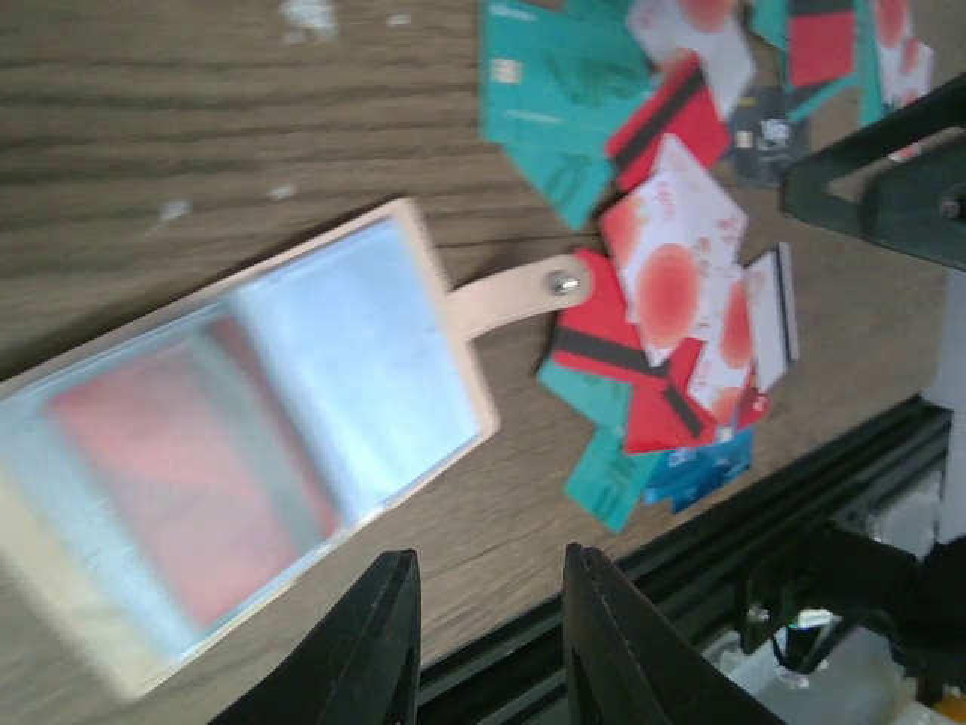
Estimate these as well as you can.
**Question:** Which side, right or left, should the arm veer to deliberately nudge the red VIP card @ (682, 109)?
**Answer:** right

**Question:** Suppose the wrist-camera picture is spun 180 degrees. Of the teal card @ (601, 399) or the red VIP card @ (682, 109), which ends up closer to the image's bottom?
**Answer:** the red VIP card

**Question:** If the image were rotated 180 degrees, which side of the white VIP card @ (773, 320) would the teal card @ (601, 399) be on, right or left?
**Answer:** right

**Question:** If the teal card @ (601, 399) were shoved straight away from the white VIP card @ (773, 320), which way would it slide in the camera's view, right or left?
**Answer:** left

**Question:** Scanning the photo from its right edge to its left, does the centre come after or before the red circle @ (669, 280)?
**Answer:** after

